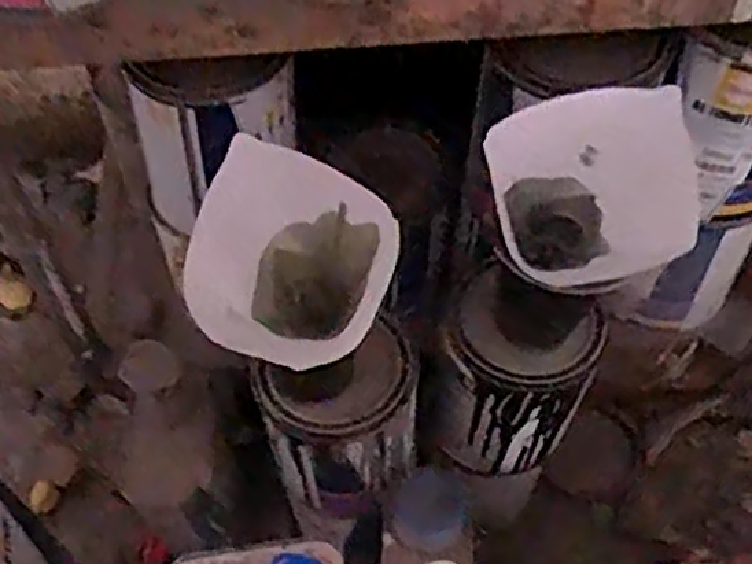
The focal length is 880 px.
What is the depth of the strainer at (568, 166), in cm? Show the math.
Edges: (491, 188), (699, 188)
True size ≈ 11.8 cm
Apparent size = 699 - 491 = 208 px
Distance from the camera = focal length * true size / apparent size = 880 * 11.8 / 208 = 49.9 cm
